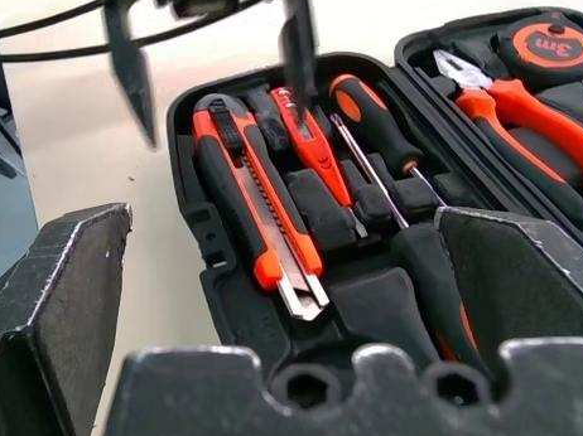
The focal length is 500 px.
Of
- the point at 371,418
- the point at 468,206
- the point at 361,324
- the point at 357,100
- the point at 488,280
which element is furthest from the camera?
the point at 357,100

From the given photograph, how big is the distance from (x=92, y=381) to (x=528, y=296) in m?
0.064

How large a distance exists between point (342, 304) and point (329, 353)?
2.1 centimetres

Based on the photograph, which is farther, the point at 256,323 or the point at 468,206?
the point at 468,206

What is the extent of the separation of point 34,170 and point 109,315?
260mm

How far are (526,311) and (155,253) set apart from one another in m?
0.212

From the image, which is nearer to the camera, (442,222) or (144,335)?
(442,222)

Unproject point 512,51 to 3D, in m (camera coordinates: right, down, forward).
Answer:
(0.136, -0.103, 0.317)

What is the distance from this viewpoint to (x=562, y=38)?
32.0 cm

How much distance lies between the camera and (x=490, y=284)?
86 millimetres

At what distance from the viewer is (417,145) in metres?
0.275

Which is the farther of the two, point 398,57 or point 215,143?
point 398,57

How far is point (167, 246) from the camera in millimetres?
262

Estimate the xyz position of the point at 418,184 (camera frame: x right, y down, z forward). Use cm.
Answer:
(6.2, -1.7, 25.2)

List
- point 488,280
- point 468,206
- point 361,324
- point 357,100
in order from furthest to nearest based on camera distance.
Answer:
point 357,100, point 468,206, point 361,324, point 488,280

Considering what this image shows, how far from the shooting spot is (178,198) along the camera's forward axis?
244 mm

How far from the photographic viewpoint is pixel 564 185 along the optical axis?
239 millimetres

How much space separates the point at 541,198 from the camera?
0.236 meters

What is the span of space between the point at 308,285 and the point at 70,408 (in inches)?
6.06

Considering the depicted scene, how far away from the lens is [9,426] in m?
0.057

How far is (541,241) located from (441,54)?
283 millimetres

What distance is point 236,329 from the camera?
200 mm

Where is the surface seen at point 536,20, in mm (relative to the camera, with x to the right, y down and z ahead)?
(159, -128, 333)
